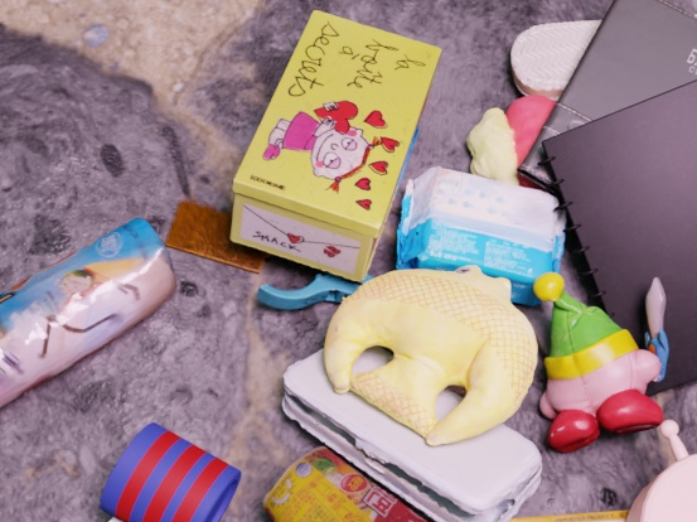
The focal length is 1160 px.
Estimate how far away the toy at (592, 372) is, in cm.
92.8
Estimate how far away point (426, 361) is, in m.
0.858
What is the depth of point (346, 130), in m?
0.918
